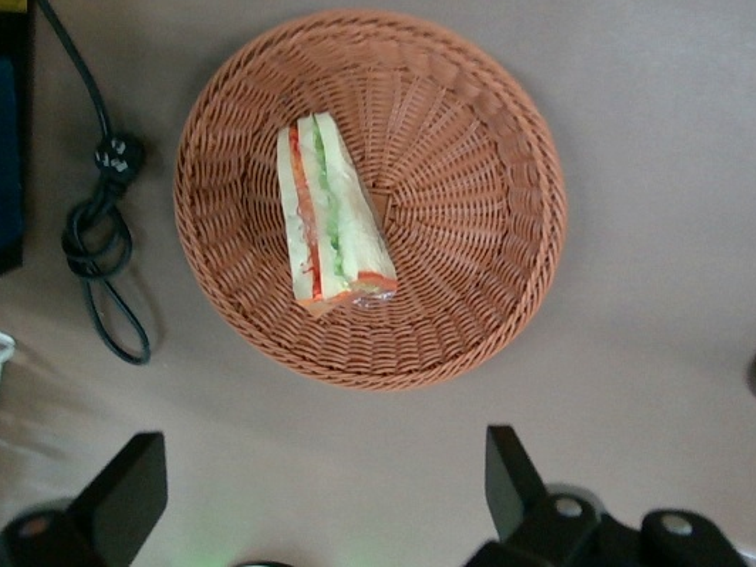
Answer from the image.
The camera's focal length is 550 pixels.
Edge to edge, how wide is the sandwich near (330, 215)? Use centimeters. ~6.3 centimeters
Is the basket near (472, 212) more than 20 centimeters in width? Yes
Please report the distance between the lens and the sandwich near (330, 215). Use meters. ~0.369 meters
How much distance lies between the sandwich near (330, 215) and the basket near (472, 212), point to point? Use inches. ~4.7 inches
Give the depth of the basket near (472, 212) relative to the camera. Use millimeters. ~432 millimeters
